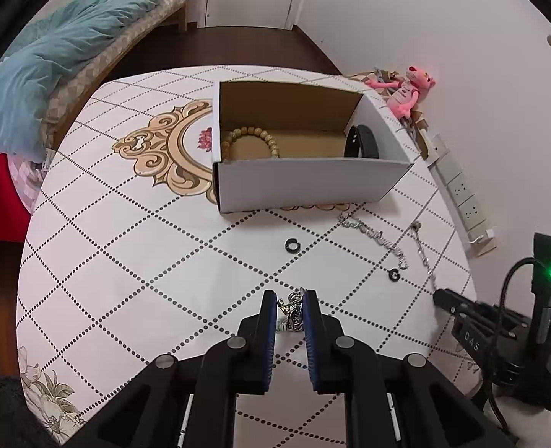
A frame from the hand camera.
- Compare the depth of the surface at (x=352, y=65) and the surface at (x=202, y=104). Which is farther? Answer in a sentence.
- Comparing the surface at (x=202, y=104) and the surface at (x=352, y=65), the more distant object is the surface at (x=352, y=65).
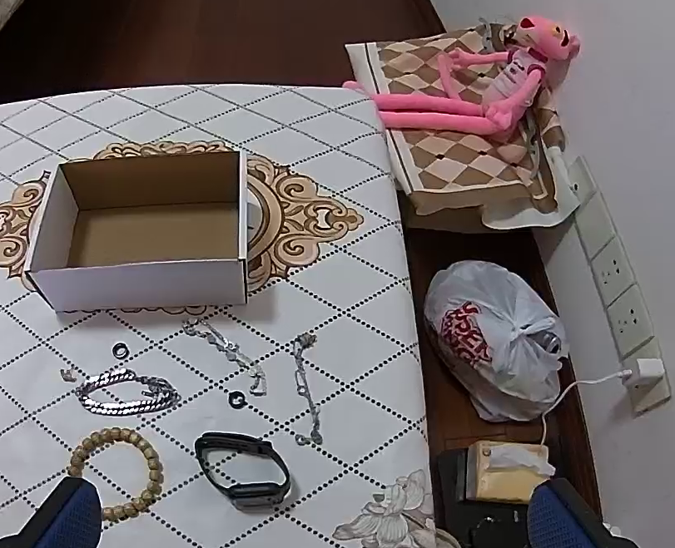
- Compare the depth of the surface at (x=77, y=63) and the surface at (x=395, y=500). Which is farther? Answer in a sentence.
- Comparing the surface at (x=395, y=500) and the surface at (x=77, y=63), the more distant object is the surface at (x=77, y=63).
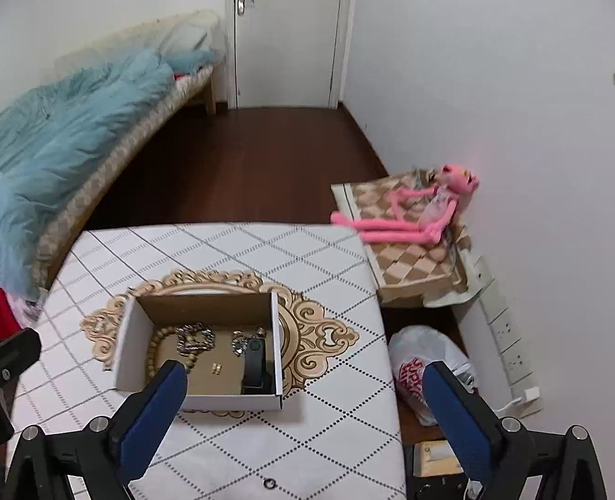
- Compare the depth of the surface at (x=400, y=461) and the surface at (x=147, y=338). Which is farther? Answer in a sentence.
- Comparing the surface at (x=147, y=338) and the surface at (x=400, y=461), the more distant object is the surface at (x=147, y=338).
